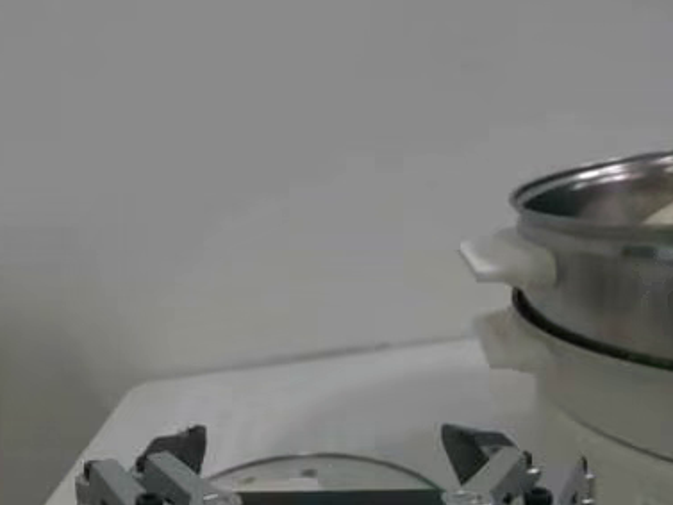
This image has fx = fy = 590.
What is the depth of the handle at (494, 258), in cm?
35.8
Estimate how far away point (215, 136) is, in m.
0.69
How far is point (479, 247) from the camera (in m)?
0.38
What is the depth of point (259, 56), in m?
0.66
